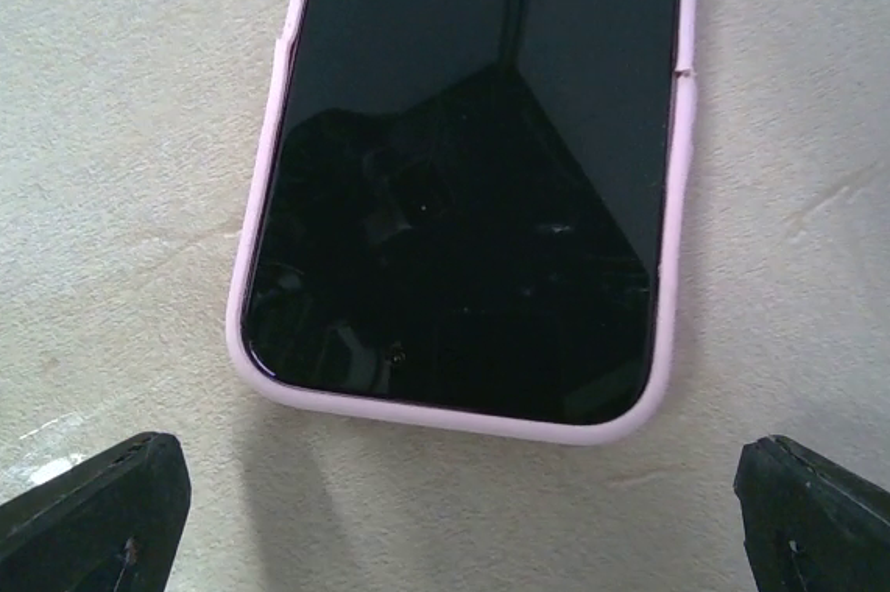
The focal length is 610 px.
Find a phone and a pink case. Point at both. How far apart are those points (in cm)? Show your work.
Phone: at (459, 259), depth ≈ 10.5 cm
Pink case: at (306, 399), depth ≈ 10.0 cm
Gap in the image plane ≈ 3.4 cm
Depth gap = 10.5 - 10.0 = 0.5 cm
Distance = √(gap in the image plane² + depth gap²) = √(3.4² + 0.5²) = 3.4 cm
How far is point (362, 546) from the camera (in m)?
0.107
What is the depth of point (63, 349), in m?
0.115
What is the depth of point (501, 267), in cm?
10.4
